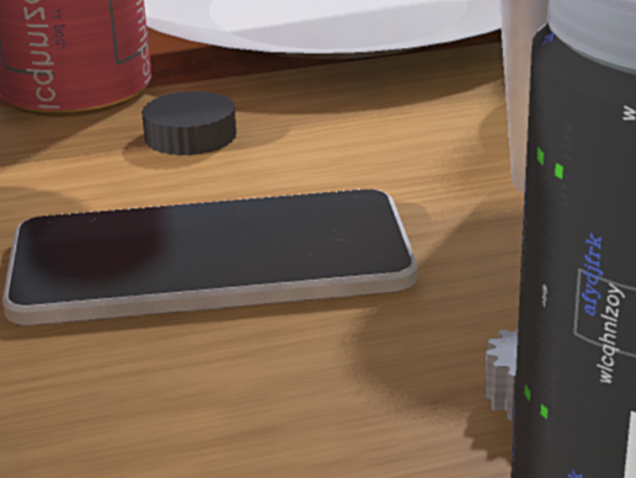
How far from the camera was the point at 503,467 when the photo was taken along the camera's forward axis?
372 millimetres

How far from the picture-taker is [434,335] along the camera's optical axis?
0.434 m

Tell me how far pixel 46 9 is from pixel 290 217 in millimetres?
167

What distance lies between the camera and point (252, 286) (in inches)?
17.73

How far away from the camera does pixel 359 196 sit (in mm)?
507

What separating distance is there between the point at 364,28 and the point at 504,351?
1.081 feet

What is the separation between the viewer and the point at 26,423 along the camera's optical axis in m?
0.399

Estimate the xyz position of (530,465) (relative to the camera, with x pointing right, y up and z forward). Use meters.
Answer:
(0.054, -0.058, 0.332)

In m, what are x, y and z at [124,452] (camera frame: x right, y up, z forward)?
(-0.057, -0.063, 0.384)

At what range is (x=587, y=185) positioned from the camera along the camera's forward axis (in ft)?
0.922

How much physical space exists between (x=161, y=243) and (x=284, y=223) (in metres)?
0.047

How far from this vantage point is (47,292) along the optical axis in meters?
0.451

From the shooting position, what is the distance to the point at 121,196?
0.533 m

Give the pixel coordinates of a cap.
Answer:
[190, 122]

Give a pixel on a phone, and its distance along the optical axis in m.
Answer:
(206, 256), 0.469 m
